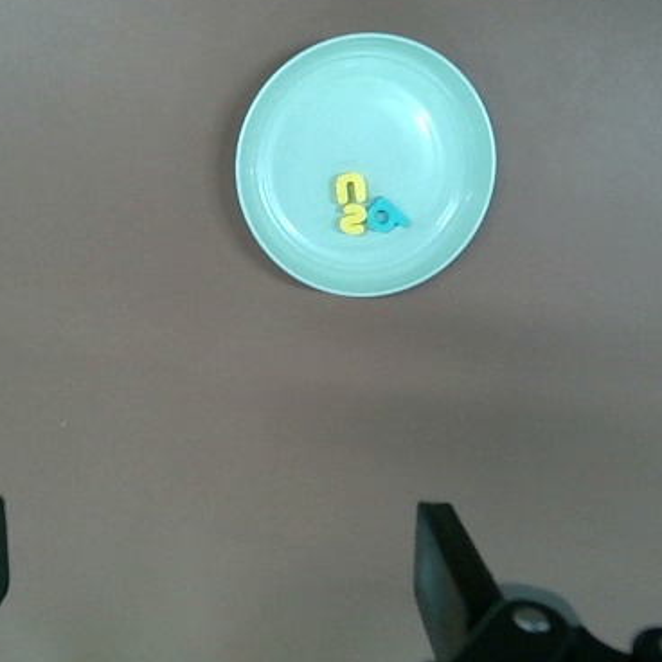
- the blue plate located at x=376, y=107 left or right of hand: right
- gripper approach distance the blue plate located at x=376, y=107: 38.9cm
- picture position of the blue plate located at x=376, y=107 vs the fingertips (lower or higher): higher
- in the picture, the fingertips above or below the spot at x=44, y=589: above
